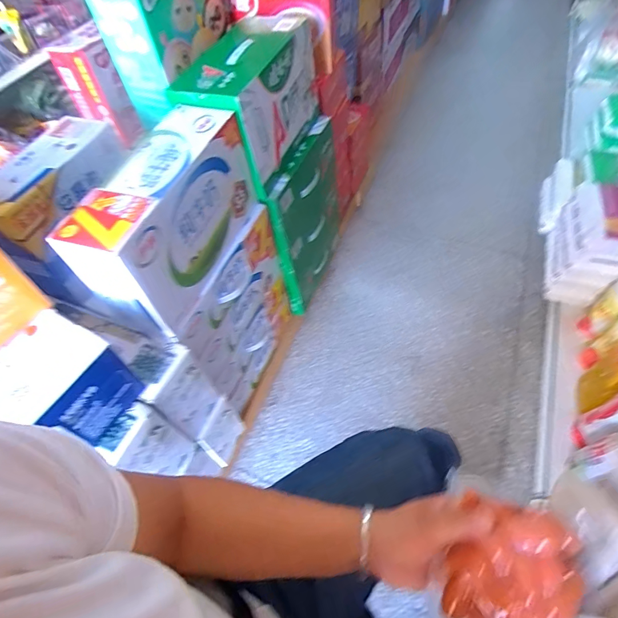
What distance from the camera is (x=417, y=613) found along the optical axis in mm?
851

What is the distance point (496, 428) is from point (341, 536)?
0.869 meters

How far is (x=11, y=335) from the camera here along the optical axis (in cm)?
53.6

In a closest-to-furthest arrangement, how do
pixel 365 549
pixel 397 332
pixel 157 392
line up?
1. pixel 365 549
2. pixel 157 392
3. pixel 397 332

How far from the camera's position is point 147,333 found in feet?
2.250

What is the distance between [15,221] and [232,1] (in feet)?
2.262

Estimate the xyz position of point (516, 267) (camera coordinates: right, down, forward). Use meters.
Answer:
(0.724, -0.147, 1.357)

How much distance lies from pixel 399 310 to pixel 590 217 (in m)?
0.557

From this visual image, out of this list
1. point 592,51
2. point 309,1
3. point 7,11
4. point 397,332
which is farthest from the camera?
point 592,51

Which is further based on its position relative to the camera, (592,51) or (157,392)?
(592,51)

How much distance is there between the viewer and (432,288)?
4.322 ft

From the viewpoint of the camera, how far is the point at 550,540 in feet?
0.939

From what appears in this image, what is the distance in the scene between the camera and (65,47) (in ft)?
3.186

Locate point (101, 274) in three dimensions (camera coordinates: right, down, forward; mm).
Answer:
(-295, -49, 551)

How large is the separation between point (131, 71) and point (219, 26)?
0.757 feet

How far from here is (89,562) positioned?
0.205m

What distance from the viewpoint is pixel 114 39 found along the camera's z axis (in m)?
0.757

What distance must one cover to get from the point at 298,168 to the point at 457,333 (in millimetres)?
699

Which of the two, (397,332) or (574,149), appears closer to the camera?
(397,332)

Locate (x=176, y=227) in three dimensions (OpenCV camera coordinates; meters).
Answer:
(-0.204, -0.126, 0.595)

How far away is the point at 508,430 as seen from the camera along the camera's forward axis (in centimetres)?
104.5

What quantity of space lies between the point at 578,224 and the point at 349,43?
0.912m

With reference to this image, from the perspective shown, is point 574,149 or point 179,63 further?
point 574,149
